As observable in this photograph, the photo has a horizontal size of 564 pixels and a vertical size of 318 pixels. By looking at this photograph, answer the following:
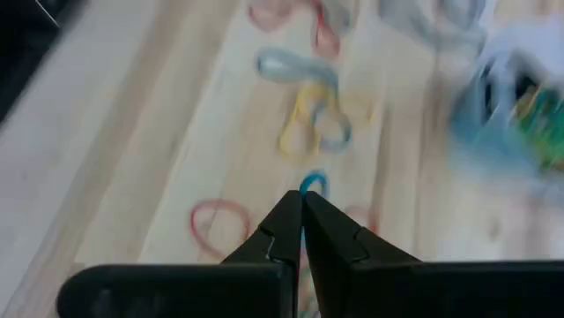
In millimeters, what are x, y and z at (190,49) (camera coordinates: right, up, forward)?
(-88, 108, 283)

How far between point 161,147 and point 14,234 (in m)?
0.12

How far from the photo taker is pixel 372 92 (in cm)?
30.2

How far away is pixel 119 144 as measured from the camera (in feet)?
0.80

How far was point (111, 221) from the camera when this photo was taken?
0.22 metres

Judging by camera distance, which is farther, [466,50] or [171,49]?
[466,50]

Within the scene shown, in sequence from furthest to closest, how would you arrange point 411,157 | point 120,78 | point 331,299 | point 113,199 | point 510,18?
point 510,18
point 411,157
point 120,78
point 113,199
point 331,299

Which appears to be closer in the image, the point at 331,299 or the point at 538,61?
the point at 331,299

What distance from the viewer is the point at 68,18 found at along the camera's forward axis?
27.1 cm

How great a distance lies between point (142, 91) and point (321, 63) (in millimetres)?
179

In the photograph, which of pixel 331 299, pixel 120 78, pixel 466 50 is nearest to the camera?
pixel 331 299

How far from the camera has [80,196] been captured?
22.4cm

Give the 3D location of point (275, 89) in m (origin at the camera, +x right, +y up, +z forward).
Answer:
(-0.004, 0.068, 0.284)

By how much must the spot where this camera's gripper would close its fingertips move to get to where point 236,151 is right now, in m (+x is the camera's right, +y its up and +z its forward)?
(-0.049, 0.025, 0.148)

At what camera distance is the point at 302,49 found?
1.002 ft

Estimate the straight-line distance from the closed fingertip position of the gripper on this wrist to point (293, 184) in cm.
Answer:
14.7

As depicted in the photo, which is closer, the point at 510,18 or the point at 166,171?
the point at 166,171

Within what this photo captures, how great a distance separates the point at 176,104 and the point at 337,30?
0.20 metres

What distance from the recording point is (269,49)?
0.977ft

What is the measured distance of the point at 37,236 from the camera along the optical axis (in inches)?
8.31

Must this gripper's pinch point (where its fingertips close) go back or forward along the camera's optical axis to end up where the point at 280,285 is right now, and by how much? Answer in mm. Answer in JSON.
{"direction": "back", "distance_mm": 75}

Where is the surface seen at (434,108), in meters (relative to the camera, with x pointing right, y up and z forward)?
(0.168, 0.055, 0.309)

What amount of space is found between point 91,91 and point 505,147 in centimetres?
39.3

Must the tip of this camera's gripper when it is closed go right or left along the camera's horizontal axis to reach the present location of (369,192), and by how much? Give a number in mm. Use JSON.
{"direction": "right", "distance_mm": 73}

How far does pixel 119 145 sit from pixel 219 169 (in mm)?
87

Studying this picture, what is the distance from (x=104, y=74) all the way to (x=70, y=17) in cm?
7.2

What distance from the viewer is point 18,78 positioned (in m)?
0.24
